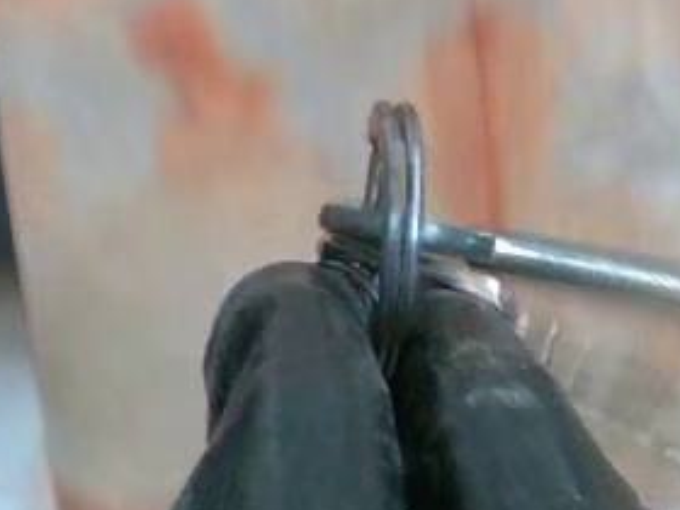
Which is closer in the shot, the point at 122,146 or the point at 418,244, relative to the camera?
the point at 418,244

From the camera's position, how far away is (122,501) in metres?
0.301

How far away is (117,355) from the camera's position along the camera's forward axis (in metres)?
0.272

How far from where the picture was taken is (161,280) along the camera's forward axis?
0.862ft

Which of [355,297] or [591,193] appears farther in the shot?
[591,193]

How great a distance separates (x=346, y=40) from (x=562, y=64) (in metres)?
0.057

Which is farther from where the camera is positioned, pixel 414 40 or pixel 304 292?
pixel 414 40

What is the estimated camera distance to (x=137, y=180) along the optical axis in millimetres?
245

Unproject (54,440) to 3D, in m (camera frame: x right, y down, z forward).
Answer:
(-0.085, 0.055, 0.284)

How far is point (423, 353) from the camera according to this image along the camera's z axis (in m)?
0.080

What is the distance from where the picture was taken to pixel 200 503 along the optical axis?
60mm

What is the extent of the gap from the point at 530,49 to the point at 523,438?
195 mm

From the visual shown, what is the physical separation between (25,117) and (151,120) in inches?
1.15

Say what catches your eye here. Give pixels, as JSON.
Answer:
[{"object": "key ring", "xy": [397, 212]}]

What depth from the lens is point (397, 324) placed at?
88mm

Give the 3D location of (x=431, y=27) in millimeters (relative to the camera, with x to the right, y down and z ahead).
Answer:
(21, -54, 237)

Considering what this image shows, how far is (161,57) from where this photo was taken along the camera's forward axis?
0.228 meters

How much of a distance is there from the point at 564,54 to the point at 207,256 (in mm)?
105
